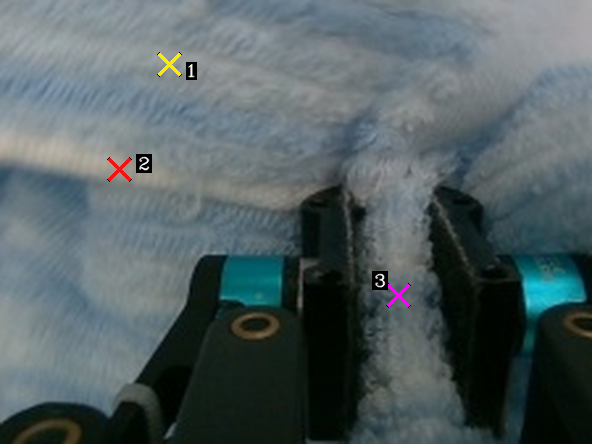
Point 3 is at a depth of 93mm.
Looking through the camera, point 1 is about 120mm away.
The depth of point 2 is 117mm.
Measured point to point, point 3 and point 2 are 62mm apart.
